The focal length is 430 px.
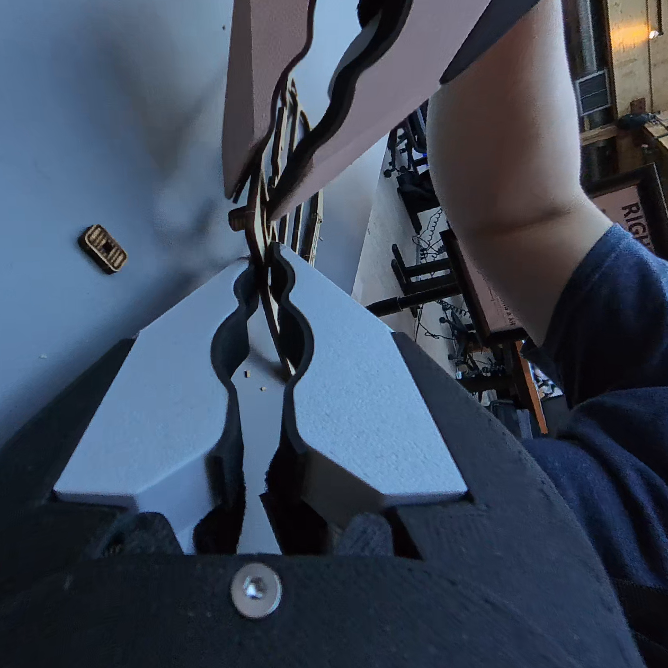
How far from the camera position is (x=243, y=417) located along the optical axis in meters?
0.15

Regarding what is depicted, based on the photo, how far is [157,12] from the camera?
140 mm

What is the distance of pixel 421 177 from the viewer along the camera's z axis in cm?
428.9

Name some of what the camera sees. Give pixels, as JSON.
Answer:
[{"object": "strip", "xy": [269, 312]}]

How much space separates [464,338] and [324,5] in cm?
514.2

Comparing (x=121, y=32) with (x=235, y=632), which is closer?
(x=235, y=632)

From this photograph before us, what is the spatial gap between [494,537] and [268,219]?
4.25 inches

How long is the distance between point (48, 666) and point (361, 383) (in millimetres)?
60

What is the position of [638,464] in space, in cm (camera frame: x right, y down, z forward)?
(16.5, 6.9, 27.7)

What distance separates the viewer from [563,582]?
6.3cm

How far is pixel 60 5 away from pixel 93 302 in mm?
86

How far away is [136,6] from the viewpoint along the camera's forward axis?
130 mm

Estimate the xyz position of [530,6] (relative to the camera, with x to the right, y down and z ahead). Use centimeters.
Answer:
(5.3, -9.2, 12.0)

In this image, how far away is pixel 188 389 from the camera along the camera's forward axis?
0.08 meters

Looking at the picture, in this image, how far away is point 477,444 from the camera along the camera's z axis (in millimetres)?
78

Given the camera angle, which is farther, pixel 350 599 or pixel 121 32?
pixel 121 32

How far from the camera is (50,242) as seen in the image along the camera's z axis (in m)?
0.09
